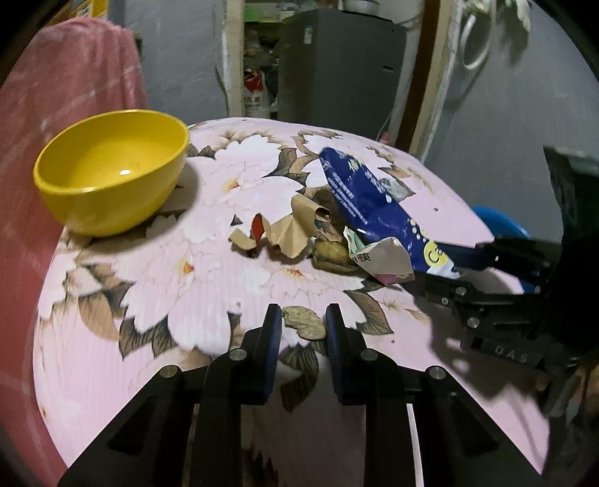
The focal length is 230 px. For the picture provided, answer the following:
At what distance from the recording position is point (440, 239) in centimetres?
18.9

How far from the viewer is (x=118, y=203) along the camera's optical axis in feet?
0.35

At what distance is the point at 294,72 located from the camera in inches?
35.96

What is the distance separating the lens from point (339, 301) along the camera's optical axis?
142 mm

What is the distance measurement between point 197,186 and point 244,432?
7.54 inches

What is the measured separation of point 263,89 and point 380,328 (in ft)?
5.05

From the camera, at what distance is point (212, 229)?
0.537ft

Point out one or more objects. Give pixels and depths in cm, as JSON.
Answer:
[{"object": "nut shell", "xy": [304, 323], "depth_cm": 12.6}]

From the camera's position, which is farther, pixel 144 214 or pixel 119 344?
pixel 144 214

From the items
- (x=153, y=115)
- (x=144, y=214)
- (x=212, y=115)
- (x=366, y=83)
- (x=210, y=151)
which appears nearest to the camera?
(x=144, y=214)

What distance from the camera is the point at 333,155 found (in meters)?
0.16

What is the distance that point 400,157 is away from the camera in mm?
273

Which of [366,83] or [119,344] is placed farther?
[366,83]

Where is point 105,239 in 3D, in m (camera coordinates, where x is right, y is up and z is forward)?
(-0.150, 0.010, 0.130)

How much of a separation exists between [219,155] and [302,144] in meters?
0.09

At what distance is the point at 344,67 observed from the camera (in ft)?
2.53

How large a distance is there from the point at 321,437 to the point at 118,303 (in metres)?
0.13

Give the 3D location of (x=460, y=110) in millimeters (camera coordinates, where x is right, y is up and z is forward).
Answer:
(643, 570, 625)
